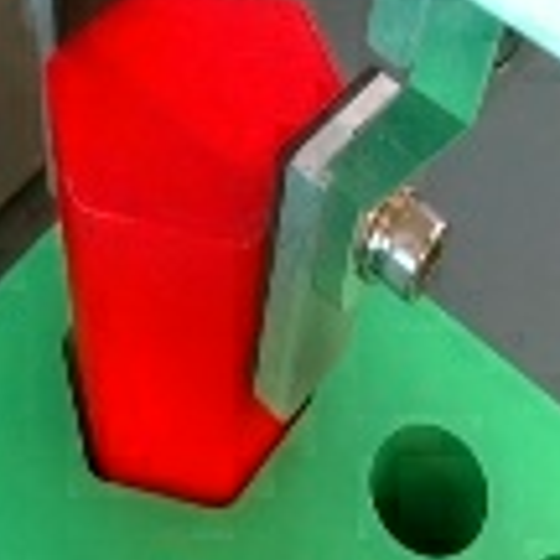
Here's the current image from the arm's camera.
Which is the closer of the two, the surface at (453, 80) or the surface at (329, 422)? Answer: surface at (453, 80)
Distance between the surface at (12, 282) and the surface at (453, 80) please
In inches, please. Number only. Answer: 4.1
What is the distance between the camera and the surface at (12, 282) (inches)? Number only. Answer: 6.9
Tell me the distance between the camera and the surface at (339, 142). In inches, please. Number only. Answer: 4.4
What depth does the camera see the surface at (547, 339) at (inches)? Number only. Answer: 9.5
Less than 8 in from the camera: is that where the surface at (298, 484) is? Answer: yes
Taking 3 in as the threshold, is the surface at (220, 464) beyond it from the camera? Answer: yes
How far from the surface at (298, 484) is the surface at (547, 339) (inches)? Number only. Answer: 4.4
